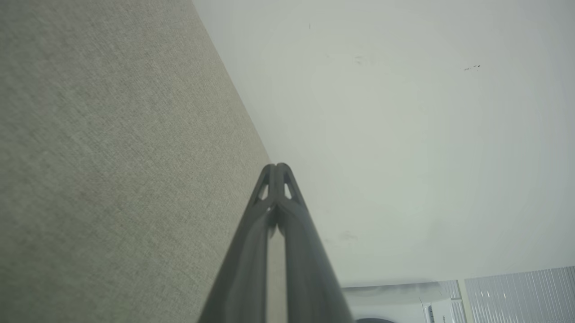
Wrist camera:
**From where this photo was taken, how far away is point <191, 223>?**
20.7 centimeters

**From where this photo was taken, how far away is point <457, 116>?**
60.4 centimeters

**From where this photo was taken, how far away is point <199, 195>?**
22.7 centimeters

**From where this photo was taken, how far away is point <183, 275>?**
18.7 centimeters

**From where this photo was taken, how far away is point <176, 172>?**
20.5 centimeters

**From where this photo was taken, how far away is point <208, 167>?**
25.1 centimeters

